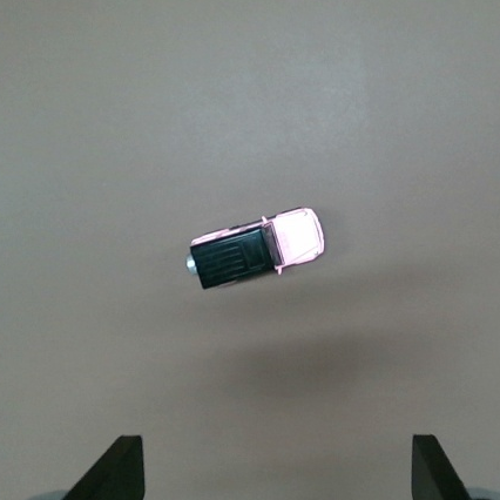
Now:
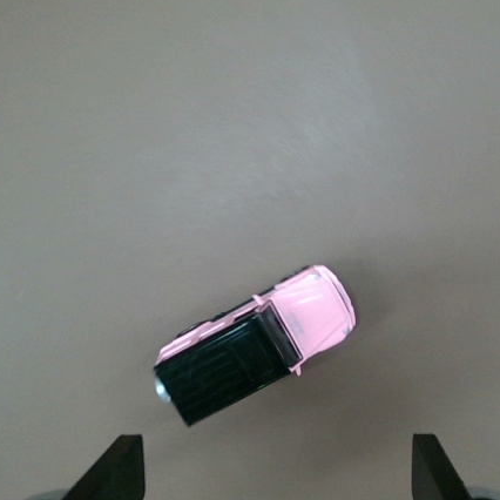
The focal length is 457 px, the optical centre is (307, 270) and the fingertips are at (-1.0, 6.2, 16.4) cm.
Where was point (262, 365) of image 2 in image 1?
[258, 260]
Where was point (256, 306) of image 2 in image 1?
[262, 224]
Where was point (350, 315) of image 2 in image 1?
[320, 244]
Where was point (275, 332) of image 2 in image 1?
[270, 243]
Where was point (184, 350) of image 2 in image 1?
[211, 241]
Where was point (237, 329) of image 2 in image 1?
[248, 234]
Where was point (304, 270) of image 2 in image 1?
[298, 209]
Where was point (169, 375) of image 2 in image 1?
[199, 253]
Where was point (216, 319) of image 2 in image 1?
[233, 228]
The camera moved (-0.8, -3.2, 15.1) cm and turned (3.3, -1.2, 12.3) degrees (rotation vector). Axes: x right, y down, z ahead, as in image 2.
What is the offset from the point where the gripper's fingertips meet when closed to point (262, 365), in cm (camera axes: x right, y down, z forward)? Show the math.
In image 1: (258, 260)
Lens distortion: small
With the camera's turn undone = (258, 260) rotated by (-3.3, 1.2, -12.3) degrees = (269, 296)
Parallax in y = 296 - 365 = -69 px
Pixels from centre = 296 - 270 = 26 px
Depth = (focal length · move down - pixels from centre · move ahead) / parallax = (457 · (-3.2) - 26 · 15.1) / (-69) = (-1462.4 - 392.6) / (-69) = -1855 / (-69) = 26.9 cm
Right of the camera = (x - centre x) · depth / focal length = (262 - 307) · 26.9 / 457 = -2.6 cm
Down from the camera = (y - centre y) · depth / focal length = (365 - 270) · 26.9 / 457 = 5.6 cm
From the fingertips = (right, down, depth) - fingertips = (-2.6, 5.6, 26.9) - (-1.0, 6.2, 16.4) = (-1.6, -0.6, 10.5) cm
Would closing now pinch that exact spot? no
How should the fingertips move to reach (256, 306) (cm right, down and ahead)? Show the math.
In image 1: (262, 224)
Lens distortion: small
With the camera's turn undone = (262, 224) rotated by (-3.3, 1.2, -12.3) degrees = (266, 260)
Parallax in y = 260 - 306 = -46 px
Pixels from centre = 260 - 270 = -10 px
Depth = (focal length · move down - pixels from centre · move ahead) / parallax = (457 · (-3.2) - (-10) · 15.1) / (-46) = (-1462.4 - (-151)) / (-46) = -1311.4 / (-46) = 28.5 cm
Right of the camera = (x - centre x) · depth / focal length = (256 - 307) · 28.5 / 457 = -3.2 cm
Down from the camera = (y - centre y) · depth / focal length = (306 - 270) · 28.5 / 457 = 2.2 cm
From the fingertips = (right, down, depth) - fingertips = (-3.2, 2.2, 28.5) - (-1.0, 6.2, 16.4) = (-2.2, -4.0, 12.1) cm
Would closing now pinch that exact spot? no
